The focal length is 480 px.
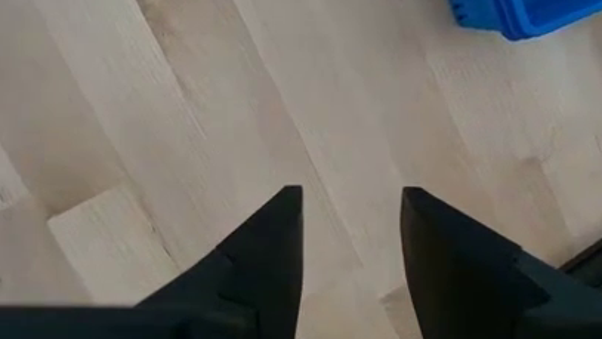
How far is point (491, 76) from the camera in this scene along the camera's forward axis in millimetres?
304

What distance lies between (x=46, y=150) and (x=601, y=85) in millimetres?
350

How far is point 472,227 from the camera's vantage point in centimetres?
8.6

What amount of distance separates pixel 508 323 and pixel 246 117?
0.219 metres

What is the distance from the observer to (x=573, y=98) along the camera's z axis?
1.046 feet

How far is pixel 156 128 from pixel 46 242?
8.0cm

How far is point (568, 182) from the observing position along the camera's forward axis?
325 millimetres

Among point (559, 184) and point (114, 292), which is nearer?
point (114, 292)

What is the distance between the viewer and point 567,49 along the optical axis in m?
0.314

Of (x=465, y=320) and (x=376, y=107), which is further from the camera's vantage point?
(x=376, y=107)

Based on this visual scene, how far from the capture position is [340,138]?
28.3 centimetres

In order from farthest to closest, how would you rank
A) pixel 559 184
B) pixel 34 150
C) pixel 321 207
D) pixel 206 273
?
1. pixel 559 184
2. pixel 321 207
3. pixel 34 150
4. pixel 206 273

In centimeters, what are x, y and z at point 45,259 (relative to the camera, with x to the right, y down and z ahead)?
(-13.2, 4.6, 25.0)

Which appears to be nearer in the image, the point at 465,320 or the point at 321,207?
the point at 465,320

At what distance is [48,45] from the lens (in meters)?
0.239

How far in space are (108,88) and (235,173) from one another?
81 millimetres

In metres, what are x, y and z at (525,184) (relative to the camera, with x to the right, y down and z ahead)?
(0.149, 0.009, 0.317)

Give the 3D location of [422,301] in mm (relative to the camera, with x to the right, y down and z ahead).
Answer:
(23, 25, 93)

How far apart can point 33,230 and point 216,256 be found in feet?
0.700

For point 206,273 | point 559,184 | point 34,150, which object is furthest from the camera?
point 559,184

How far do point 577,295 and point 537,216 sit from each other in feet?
0.939

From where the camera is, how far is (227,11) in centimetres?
26.0

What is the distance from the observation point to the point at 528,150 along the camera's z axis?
0.315m
